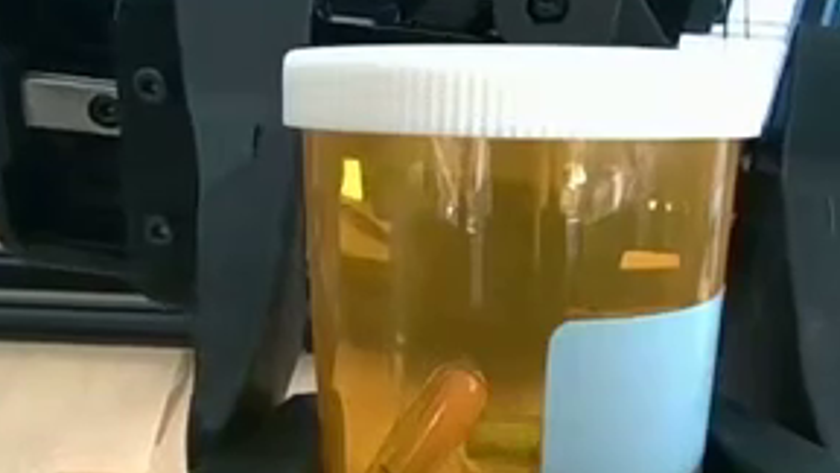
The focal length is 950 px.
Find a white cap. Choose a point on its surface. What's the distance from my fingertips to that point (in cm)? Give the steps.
Where the fingertips would meet: pixel (508, 427), depth ≈ 10.9 cm
White cap: pixel (453, 91), depth ≈ 7.6 cm
Forward = object depth − fingertip depth = 7.6 − 10.9 = -3.3 cm
Right of the fingertips ≈ -0.8 cm
Down from the fingertips ≈ -3.3 cm
Distance = √(forward² + right² + down²) = √((-3.3)² + (-0.8)² + (-3.3)²) = 4.7 cm
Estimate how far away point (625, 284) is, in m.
0.08
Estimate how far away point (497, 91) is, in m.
0.07
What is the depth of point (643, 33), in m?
0.15
